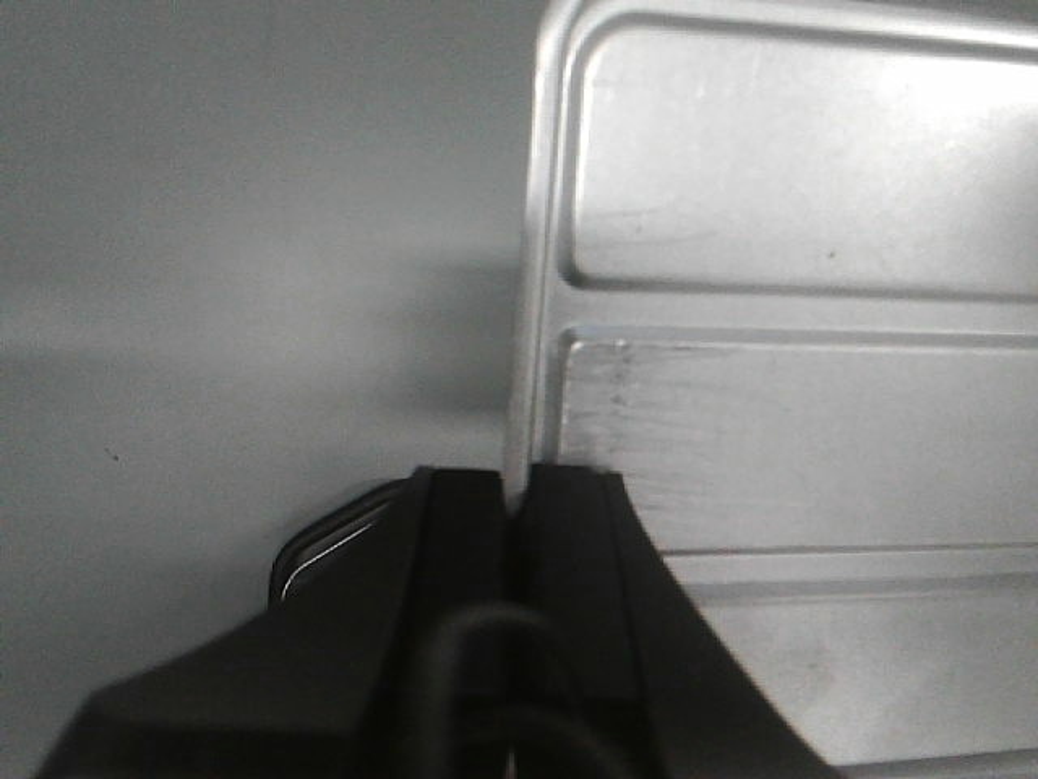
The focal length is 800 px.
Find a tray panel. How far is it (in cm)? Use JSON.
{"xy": [779, 244], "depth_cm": 13.8}
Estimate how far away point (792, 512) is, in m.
0.148
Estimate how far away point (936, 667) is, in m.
0.160
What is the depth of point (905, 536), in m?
0.152
